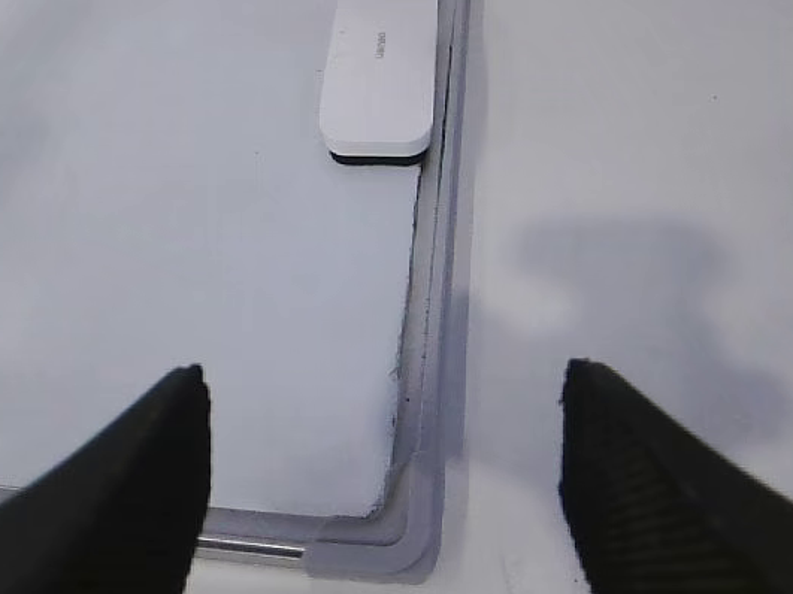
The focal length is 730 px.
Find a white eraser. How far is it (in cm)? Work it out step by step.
Position in the image: (377, 105)
Opposite edges: (324, 74), (433, 79)
Size in pixels = √((433 − 324)² + (79 − 74)²) = 109 px
True size ≈ 6.1 cm
Depth = focal length × true size / size in pixels = 730 × 6.1 / 109 = 40.9 cm
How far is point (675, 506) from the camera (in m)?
0.079
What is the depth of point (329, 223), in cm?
38.6
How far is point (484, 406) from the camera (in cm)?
33.4
